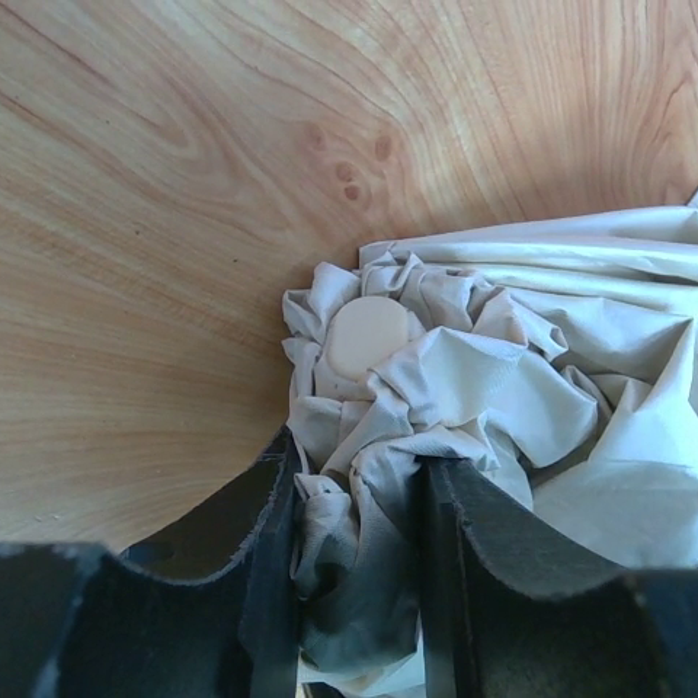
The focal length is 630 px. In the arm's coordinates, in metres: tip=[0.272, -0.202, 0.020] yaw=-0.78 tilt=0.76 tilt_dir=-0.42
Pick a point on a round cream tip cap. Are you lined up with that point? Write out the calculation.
Round cream tip cap: at (368, 333)
Spot straight below the gripper: (324, 396)
Gap right in the picture: about 0.001 m
Gap up in the picture: about 0.028 m
Picture right, in the arm's axes = (cos(yaw), sin(yaw)) = (cos(-0.78), sin(-0.78)) = (0.711, -0.703)
Picture up, in the arm's axes = (-sin(yaw), cos(yaw)) = (0.703, 0.711)
Move = gap right * picture right + gap up * picture up = 0.001 * (0.711, -0.703) + 0.028 * (0.703, 0.711) = (0.020, 0.019) m
Goal = tip + move = (0.272, -0.202) + (0.020, 0.019) = (0.292, -0.183) m
Distance to move = sqrt(0.020^2 + 0.019^2) = 0.028 m
Lined up (within 0.02 m)? 0.028 >= 0.02, so no
